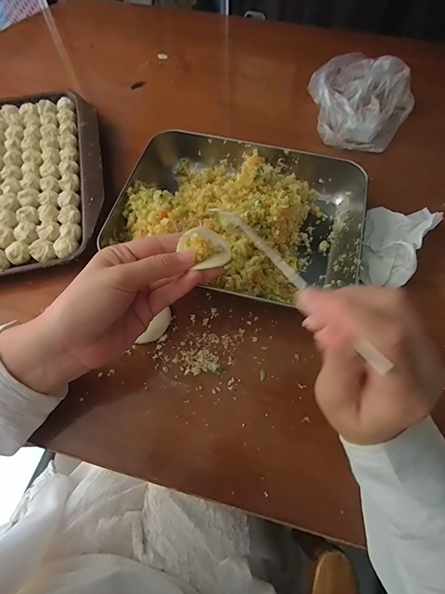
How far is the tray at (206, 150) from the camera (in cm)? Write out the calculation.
Endpoints: (119, 191), (363, 232)
Real span: about 27.6 cm
Span in the image = sqrt((363 - 119)^2 + (232 - 191)^2) = 247 px
Focal length: about 320 px
Distance from the camera = focal length * real span / span in the image = 320 * 27.6 / 247 = 35.8 cm
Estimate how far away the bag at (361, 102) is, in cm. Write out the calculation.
Endpoints: (310, 96), (413, 96)
Real span: about 14.0 cm
Span in the image = 413 - 310 = 103 px
Distance from the camera = focal length * real span / span in the image = 320 * 14.0 / 103 = 43.5 cm
